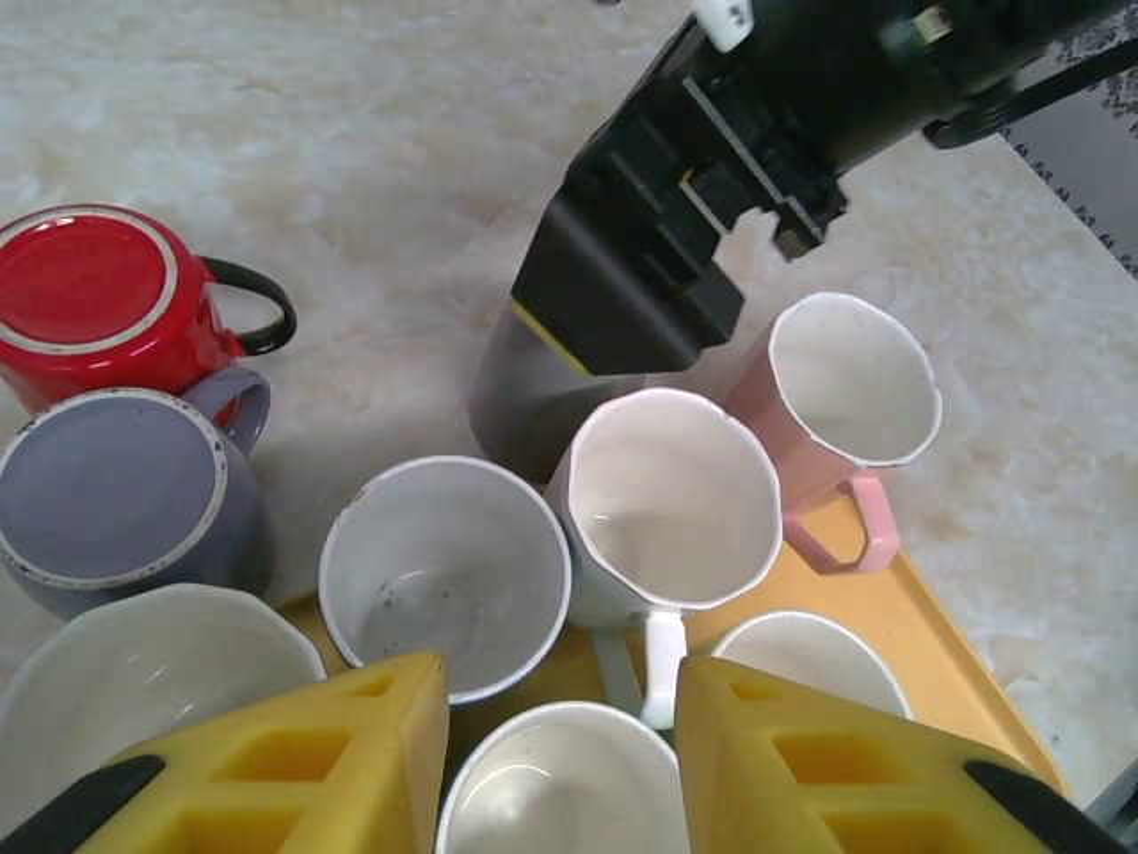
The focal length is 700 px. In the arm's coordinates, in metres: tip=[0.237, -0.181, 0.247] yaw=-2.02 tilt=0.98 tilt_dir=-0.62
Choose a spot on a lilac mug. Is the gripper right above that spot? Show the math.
Lilac mug: at (116, 490)
Spot straight below the gripper: (419, 775)
Error right in the picture ≈ -0.117 m
Error up in the picture ≈ 0.079 m
Picture right, in the arm's axes = (cos(yaw), sin(yaw)) = (cos(-2.02), sin(-2.02)) = (-0.434, -0.901)
Picture up, in the arm's axes = (-sin(yaw), cos(yaw)) = (0.901, -0.434)
Move = error right · picture right + error up · picture up = -0.117 · (-0.434, -0.901) + 0.079 · (0.901, -0.434) = (0.122, 0.071) m
New position = tip + move = (0.237, -0.181) + (0.122, 0.071) = (0.359, -0.110) m
Length of the move = √(0.122² + 0.071²) = 0.141 m
Lined up (within 0.02 m)? 0.141 ≥ 0.02, so no
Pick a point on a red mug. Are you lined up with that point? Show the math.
Red mug: at (98, 303)
Spot straight below the gripper: (419, 775)
Error right in the picture ≈ -0.144 m
Error up in the picture ≈ 0.153 m
Picture right, in the arm's axes = (cos(yaw), sin(yaw)) = (cos(-2.02), sin(-2.02)) = (-0.434, -0.901)
Picture up, in the arm's axes = (-sin(yaw), cos(yaw)) = (0.901, -0.434)
Move = error right · picture right + error up · picture up = -0.144 · (-0.434, -0.901) + 0.153 · (0.901, -0.434) = (0.200, 0.063) m
New position = tip + move = (0.237, -0.181) + (0.200, 0.063) = (0.437, -0.118) m
Length of the move = √(0.200² + 0.063²) = 0.210 m
Lined up (within 0.02 m)? 0.210 ≥ 0.02, so no
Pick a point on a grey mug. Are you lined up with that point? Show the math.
Grey mug: at (507, 401)
Spot straight below the gripper: (419, 775)
Error right in the picture ≈ 0.019 m
Error up in the picture ≈ 0.151 m
Picture right, in the arm's axes = (cos(yaw), sin(yaw)) = (cos(-2.02), sin(-2.02)) = (-0.434, -0.901)
Picture up, in the arm's axes = (-sin(yaw), cos(yaw)) = (0.901, -0.434)
Move = error right · picture right + error up · picture up = 0.019 · (-0.434, -0.901) + 0.151 · (0.901, -0.434) = (0.128, -0.083) m
New position = tip + move = (0.237, -0.181) + (0.128, -0.083) = (0.365, -0.264) m
Length of the move = √(0.128² + (-0.083)²) = 0.153 m
Lined up (within 0.02 m)? 0.153 ≥ 0.02, so no
